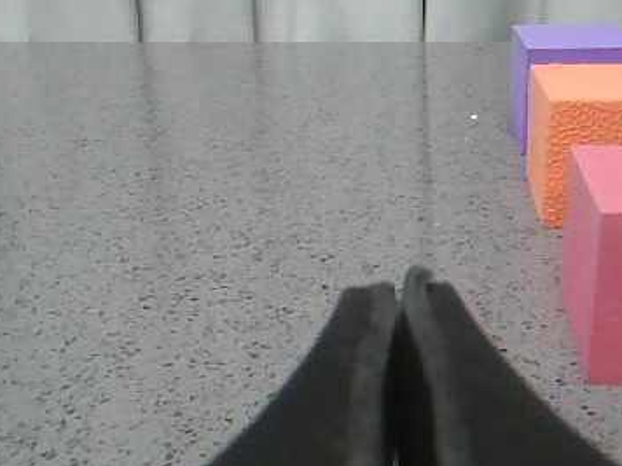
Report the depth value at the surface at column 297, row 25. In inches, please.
The depth is 28.3 in.
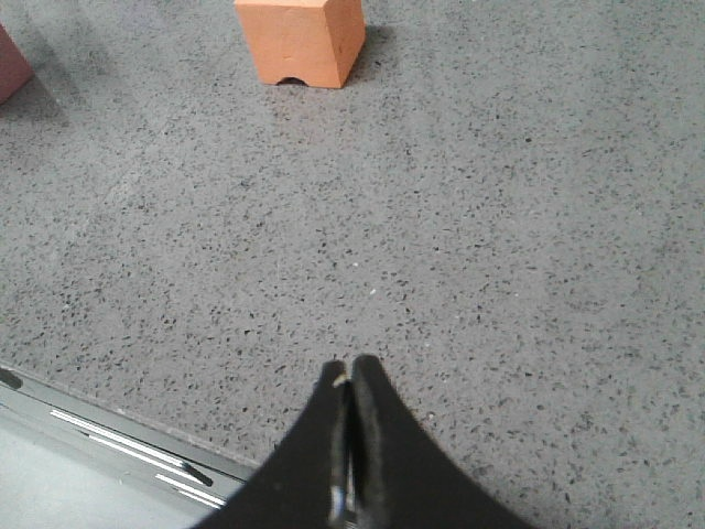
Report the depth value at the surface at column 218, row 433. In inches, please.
The depth is 9.4 in.
